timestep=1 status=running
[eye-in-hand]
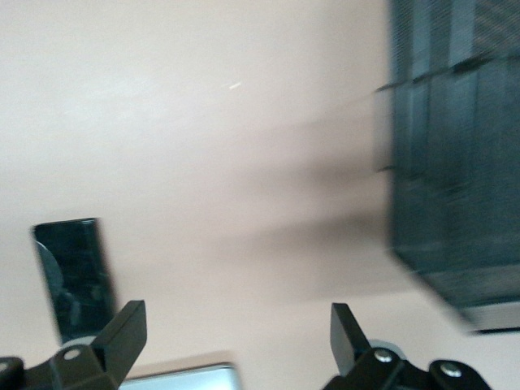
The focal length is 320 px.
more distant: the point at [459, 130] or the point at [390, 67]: The point at [390, 67]
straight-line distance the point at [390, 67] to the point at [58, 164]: 38.1 centimeters
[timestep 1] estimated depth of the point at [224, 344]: 40.4 centimeters
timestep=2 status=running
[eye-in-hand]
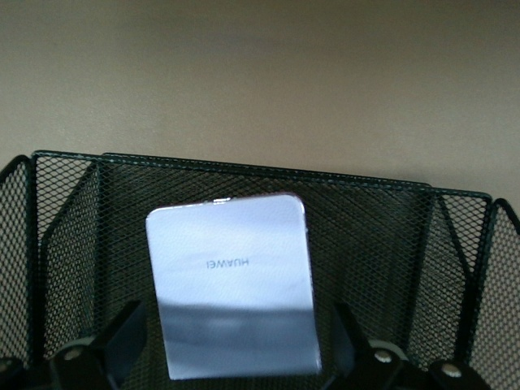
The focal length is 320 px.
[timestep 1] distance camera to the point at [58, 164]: 34.8 centimeters
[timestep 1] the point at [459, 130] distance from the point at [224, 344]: 35.4 centimeters
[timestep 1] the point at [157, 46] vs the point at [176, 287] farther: The point at [176, 287]
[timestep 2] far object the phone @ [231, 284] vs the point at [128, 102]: The point at [128, 102]
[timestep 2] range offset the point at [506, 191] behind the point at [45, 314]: 6.0 centimeters
